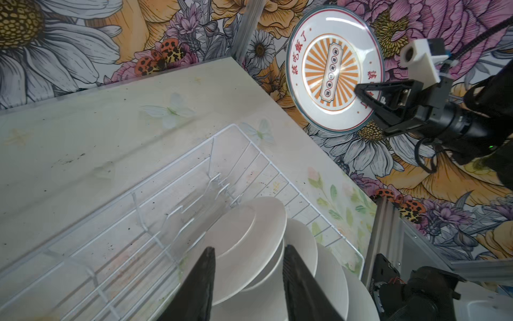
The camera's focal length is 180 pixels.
The dish rack at [104, 272] is the destination. Which way should the plate at [334, 54] be pushed: left or right? left
To get to the dish rack at [104, 272] in this view, which way must the white dish at [244, 236] slide, left or right? left
Where is the plate at [334, 54] vertically in the frame compared to the dish rack at [104, 272], up or down? up
